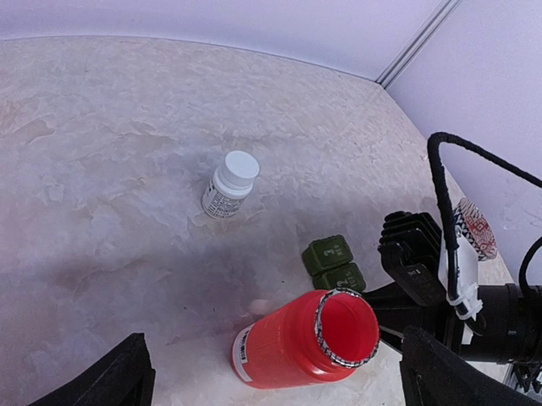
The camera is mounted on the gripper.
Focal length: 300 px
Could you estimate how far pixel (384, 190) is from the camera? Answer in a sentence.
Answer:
It's 42.7 centimetres away.
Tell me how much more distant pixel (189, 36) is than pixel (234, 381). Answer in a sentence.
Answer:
That's about 25.8 centimetres.
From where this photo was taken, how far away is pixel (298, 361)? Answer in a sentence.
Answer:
I'd estimate 13.1 centimetres.
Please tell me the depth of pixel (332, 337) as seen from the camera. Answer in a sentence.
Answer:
Its depth is about 14.1 centimetres.
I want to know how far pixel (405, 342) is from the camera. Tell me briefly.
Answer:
Close to 9.2 centimetres.
